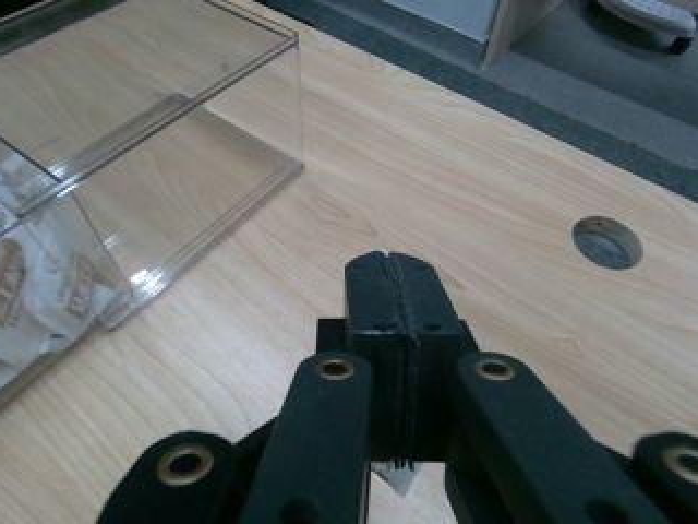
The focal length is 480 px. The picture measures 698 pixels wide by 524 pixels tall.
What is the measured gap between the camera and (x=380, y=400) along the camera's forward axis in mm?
83

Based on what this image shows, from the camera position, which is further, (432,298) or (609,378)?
(609,378)

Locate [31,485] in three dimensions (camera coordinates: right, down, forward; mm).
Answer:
(-163, 115, 241)

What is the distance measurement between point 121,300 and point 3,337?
2.56 inches

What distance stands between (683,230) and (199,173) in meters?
0.351

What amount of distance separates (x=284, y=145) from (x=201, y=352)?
0.511ft

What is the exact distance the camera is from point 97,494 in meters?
0.239

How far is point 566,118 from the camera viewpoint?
140.4cm

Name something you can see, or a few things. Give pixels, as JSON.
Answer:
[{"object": "white sachet", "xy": [395, 472]}]

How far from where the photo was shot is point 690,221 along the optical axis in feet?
1.193

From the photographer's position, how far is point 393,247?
0.338m

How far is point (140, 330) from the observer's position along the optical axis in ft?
0.962

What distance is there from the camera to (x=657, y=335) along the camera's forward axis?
0.304m

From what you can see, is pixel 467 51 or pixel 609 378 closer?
pixel 609 378

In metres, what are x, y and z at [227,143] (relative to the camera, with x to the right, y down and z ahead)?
(-0.074, -0.073, 0.289)

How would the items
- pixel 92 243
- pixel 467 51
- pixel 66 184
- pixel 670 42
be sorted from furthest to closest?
pixel 670 42 → pixel 467 51 → pixel 92 243 → pixel 66 184

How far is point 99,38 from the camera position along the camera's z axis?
0.345m
